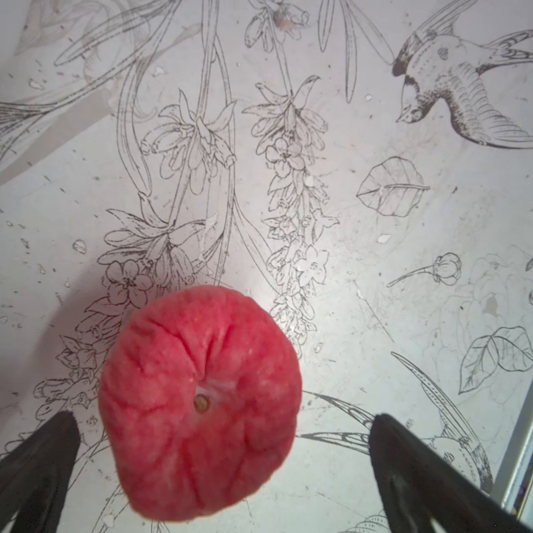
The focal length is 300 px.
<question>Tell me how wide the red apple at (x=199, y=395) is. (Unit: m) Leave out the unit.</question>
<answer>0.061</answer>
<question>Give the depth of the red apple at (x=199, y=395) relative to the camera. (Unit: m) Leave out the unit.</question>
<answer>0.092</answer>
